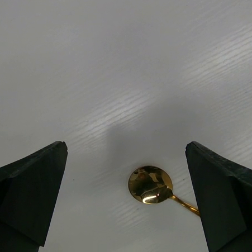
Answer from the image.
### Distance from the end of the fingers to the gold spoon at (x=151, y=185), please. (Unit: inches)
about 2.9 inches

